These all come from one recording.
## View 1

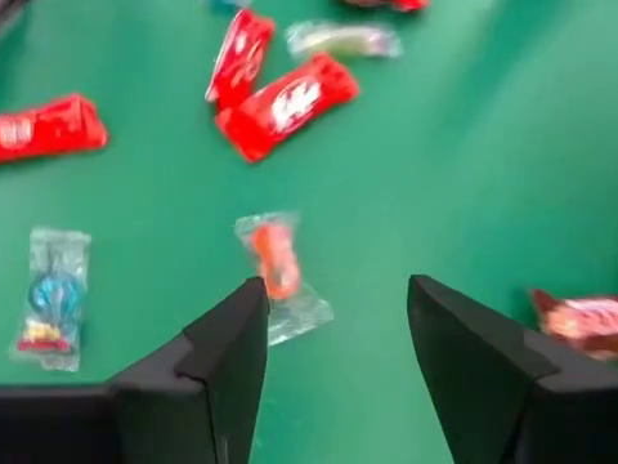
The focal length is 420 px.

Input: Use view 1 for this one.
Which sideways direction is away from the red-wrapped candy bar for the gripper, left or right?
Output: left
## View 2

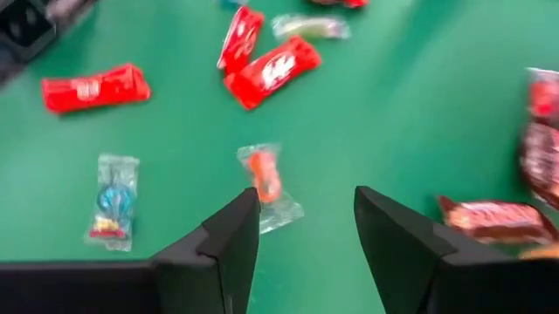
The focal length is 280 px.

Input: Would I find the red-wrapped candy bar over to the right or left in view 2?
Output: right
